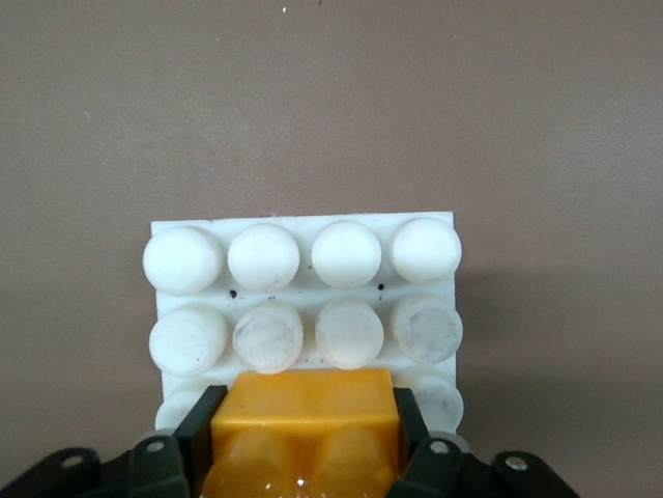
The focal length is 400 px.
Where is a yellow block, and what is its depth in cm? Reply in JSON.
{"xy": [305, 433], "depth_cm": 12.1}
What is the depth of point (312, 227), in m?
0.163
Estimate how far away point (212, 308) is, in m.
0.154
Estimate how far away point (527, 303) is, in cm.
17.5
